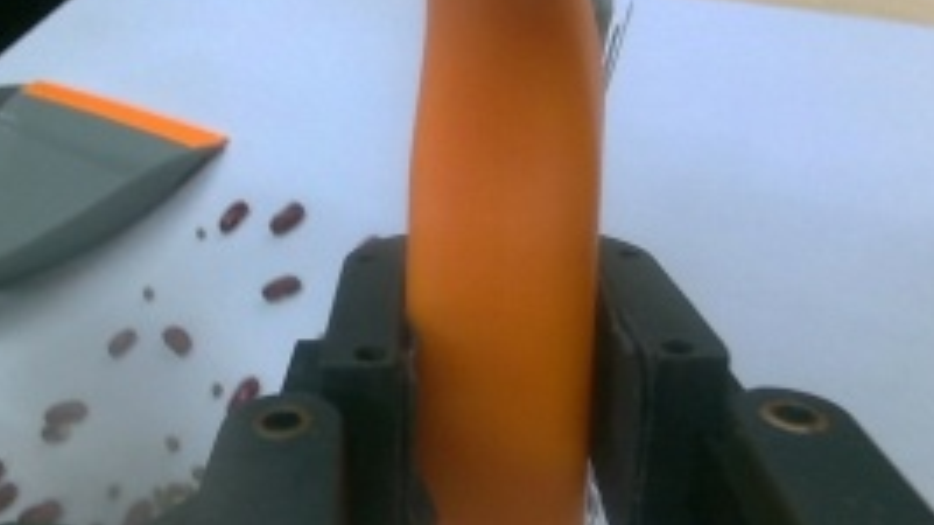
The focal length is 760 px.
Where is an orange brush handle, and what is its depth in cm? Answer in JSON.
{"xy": [501, 201], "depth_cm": 7.8}
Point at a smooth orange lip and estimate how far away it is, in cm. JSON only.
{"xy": [120, 113], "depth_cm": 42.0}
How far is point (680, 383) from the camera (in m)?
0.072
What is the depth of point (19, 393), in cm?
31.1
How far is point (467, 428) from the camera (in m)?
0.082
